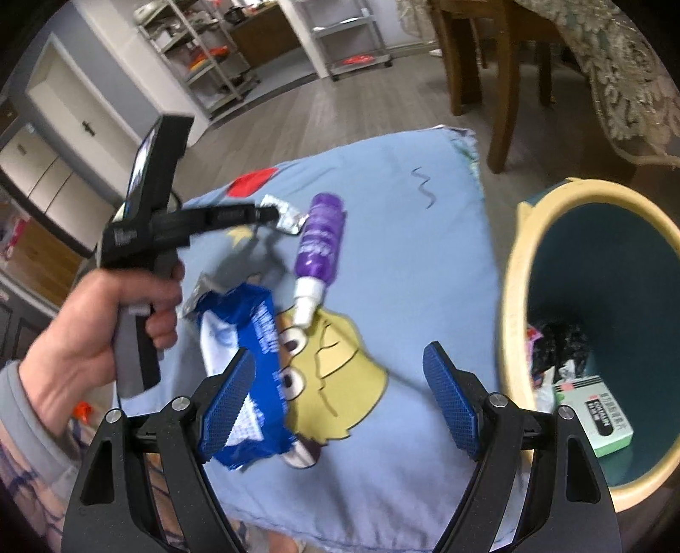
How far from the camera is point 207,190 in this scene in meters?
0.982

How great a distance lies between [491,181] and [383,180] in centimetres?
39.7

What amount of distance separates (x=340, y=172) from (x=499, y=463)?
0.303 metres

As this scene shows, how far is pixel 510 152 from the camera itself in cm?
50.8

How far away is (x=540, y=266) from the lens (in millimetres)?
214

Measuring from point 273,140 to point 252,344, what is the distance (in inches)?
40.37

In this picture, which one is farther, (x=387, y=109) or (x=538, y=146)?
(x=387, y=109)

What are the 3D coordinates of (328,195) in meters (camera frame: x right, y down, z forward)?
(-0.012, -0.081, 0.240)

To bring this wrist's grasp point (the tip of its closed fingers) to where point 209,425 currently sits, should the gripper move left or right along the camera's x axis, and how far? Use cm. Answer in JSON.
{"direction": "left", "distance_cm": 4.2}

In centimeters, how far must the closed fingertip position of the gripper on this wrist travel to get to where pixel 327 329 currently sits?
7.8

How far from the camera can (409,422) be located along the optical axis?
0.149 m

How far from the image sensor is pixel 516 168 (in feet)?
1.576

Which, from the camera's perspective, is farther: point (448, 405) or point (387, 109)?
point (387, 109)

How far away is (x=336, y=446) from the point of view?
0.155 metres

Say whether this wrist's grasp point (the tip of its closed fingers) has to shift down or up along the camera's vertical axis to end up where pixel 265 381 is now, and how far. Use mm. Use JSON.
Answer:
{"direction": "down", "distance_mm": 33}

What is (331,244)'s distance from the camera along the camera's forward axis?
0.732 feet

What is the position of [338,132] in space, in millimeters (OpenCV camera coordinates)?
(-7, -508, 801)

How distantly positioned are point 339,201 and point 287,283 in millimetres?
92

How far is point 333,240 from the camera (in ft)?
0.742

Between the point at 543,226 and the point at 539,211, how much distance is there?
1.2 cm

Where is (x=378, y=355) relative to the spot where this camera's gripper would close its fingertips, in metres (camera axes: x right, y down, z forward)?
(0.025, 0.015, 0.045)

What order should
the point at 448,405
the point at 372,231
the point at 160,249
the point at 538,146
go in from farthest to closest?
the point at 538,146 → the point at 372,231 → the point at 160,249 → the point at 448,405

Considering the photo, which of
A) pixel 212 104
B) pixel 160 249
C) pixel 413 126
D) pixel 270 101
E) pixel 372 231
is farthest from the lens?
pixel 212 104

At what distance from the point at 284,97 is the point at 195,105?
100.9cm

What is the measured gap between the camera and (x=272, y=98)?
4.484ft

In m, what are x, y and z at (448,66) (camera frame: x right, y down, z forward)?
(0.344, -0.686, 0.577)

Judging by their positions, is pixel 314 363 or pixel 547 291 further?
pixel 547 291
